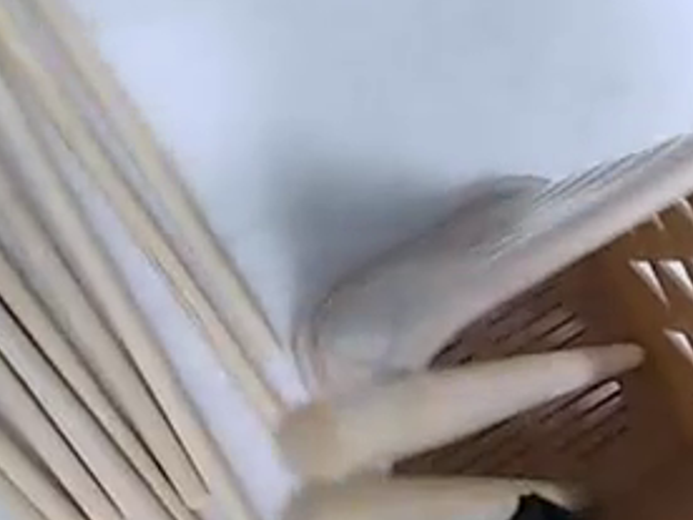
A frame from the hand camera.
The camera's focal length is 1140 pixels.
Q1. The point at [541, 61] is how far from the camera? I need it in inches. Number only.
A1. 9.9

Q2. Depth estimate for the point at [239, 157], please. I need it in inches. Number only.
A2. 9.7

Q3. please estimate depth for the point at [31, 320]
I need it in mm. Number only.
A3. 242

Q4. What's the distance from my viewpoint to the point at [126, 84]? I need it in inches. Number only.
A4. 9.6

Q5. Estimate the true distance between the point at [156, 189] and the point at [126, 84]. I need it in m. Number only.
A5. 0.022

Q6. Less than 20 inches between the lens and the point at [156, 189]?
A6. yep

